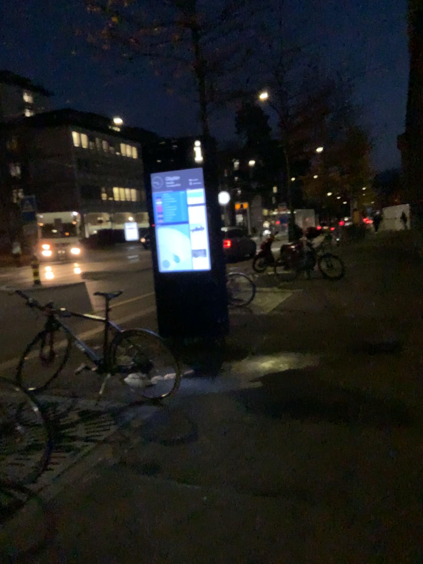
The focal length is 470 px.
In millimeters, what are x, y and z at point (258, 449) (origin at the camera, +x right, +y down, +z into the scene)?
(310, 1141, 3105)

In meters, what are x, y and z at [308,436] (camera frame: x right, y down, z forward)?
(0.68, 1.11, 3.26)

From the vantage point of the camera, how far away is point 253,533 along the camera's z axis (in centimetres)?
227

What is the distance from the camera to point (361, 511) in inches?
94.4

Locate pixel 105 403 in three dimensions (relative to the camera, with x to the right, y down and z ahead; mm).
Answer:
(-895, 1087, 4035)

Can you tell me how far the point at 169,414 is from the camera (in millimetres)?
3756

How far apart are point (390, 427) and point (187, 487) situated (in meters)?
1.55

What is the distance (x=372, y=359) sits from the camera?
4875mm

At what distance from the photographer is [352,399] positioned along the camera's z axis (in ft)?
12.8

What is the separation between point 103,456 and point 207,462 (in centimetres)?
70

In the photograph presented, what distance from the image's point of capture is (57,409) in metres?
3.91

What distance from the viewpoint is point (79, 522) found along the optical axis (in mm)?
2428

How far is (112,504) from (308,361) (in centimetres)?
287

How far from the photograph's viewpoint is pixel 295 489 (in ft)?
8.61

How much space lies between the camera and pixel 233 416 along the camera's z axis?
12.0ft
